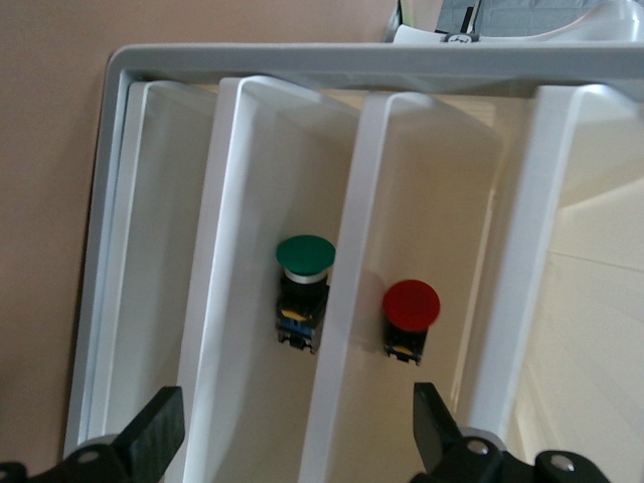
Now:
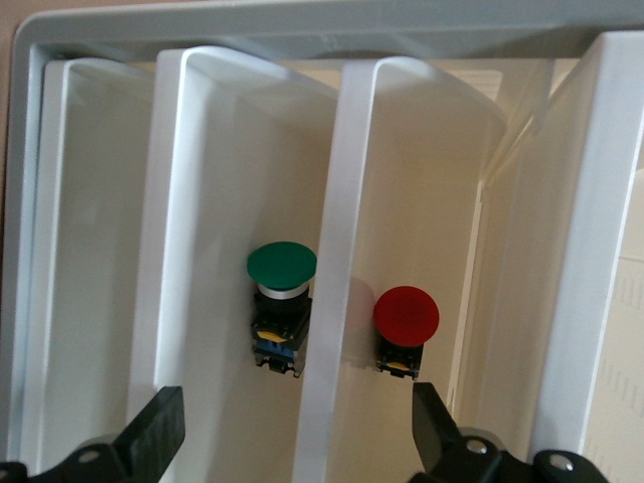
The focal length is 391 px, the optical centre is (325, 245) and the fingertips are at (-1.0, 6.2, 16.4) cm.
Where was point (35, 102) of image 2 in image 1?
[120, 114]
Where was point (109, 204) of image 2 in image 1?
[170, 198]
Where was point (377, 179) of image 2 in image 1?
[388, 189]
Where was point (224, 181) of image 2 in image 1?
[263, 183]
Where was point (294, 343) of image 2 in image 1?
[312, 322]
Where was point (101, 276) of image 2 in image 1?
[160, 258]
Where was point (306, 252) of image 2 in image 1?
[326, 244]
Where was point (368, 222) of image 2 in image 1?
[378, 225]
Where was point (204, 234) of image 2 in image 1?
[246, 225]
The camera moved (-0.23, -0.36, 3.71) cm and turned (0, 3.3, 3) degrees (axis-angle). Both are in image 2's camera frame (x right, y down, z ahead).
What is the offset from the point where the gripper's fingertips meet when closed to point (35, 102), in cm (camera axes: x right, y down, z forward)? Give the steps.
Same point in image 1: (120, 114)
Lens distortion: small
With the camera's turn undone = (120, 114) rotated by (0, -3.3, -3) degrees = (83, 121)
Shift in x = 83 - 35 = 48 px
Pixels from centre = 83 - 325 = -242 px
Depth = (focal length * move right - pixels from centre * move ahead) / shift = (391 * (-0.23) - (-242) * 3.71) / 48 = (-89.93 - (-897.82)) / 48 = 807.89 / 48 = 16.8 cm
Right of the camera ≈ -12.6 cm
Down from the camera ≈ -6.3 cm
From the fingertips = (right, down, depth) - fingertips = (-12.6, -6.3, 16.8) - (-1.0, 6.2, 16.4) = (-11.6, -12.5, 0.4) cm
Between the fingers? no
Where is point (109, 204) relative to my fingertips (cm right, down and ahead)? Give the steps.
Same point in image 1: (170, 198)
Lens distortion: small
With the camera's turn undone = (170, 198) rotated by (0, -3.3, -3) degrees = (141, 206)
Shift in x = 141 - 109 = 32 px
Pixels from centre = 141 - 325 = -184 px
Depth = (focal length * move right - pixels from centre * move ahead) / shift = (391 * (-0.23) - (-184) * 3.71) / 32 = (-89.93 - (-682.64)) / 32 = 592.71 / 32 = 18.5 cm
Right of the camera = (x - centre x) * depth / focal length = (109 - 325) * 18.5 / 391 = -10.2 cm
Down from the camera = (y - centre y) * depth / focal length = (204 - 245) * 18.5 / 391 = -1.9 cm
From the fingertips = (right, down, depth) - fingertips = (-10.2, -1.9, 18.5) - (-1.0, 6.2, 16.4) = (-9.2, -8.1, 2.1) cm
Between the fingers? no
